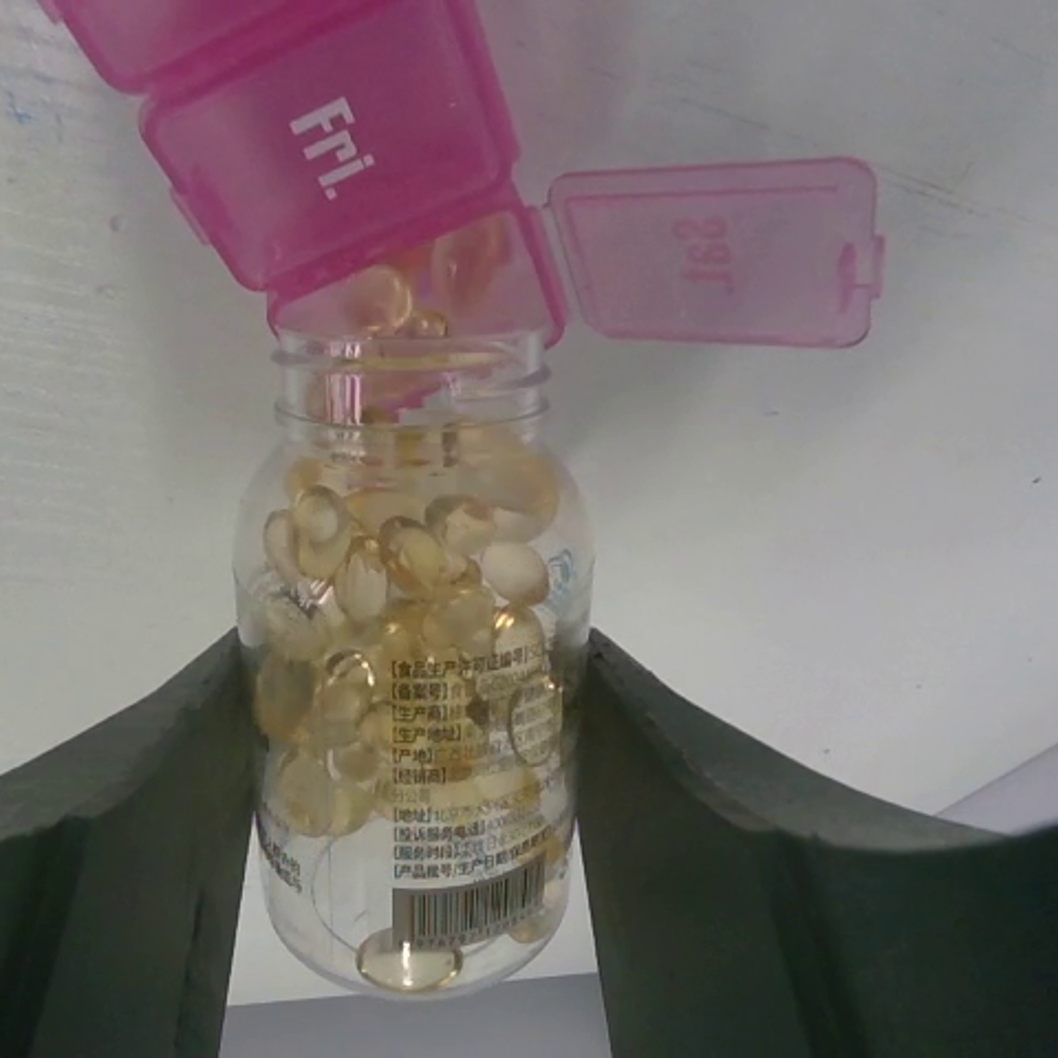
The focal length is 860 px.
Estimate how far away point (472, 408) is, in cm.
10.8
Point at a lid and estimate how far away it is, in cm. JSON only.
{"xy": [746, 254], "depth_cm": 10.7}
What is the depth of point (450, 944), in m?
0.114
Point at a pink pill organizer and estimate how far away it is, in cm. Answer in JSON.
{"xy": [325, 133], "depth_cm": 9.9}
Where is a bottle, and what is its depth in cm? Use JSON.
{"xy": [413, 545], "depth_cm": 10.6}
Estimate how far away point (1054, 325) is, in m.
0.171
